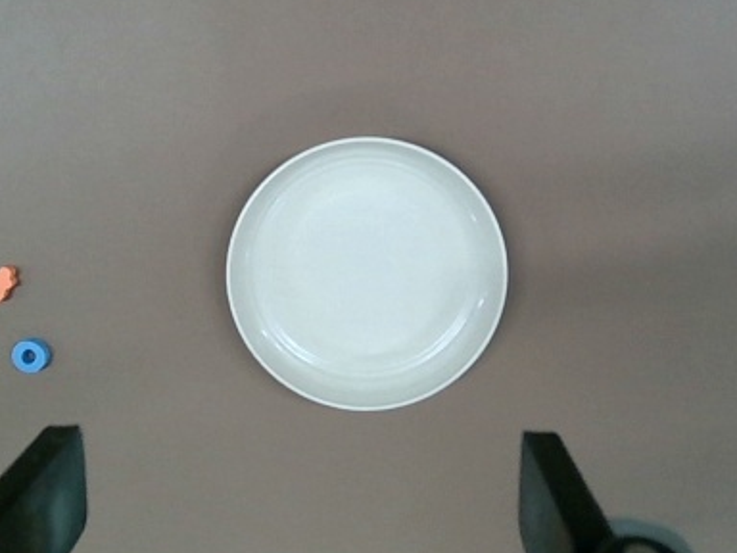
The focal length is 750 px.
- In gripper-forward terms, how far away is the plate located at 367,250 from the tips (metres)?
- 0.374 m
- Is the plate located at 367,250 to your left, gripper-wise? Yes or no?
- no
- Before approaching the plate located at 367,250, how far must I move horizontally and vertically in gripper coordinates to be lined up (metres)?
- right: 0.021 m, then down: 0.036 m
